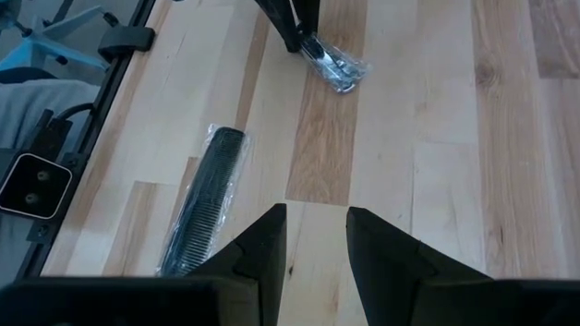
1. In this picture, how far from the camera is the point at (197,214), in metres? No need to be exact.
0.23 metres
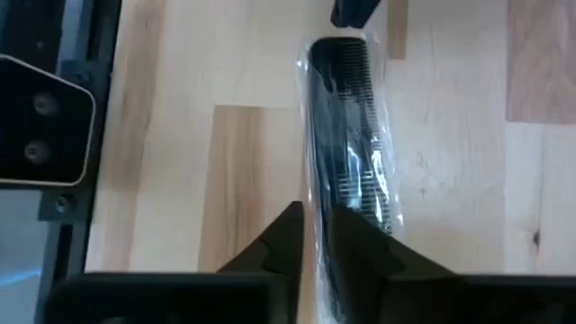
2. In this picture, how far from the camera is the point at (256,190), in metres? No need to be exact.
0.13 metres
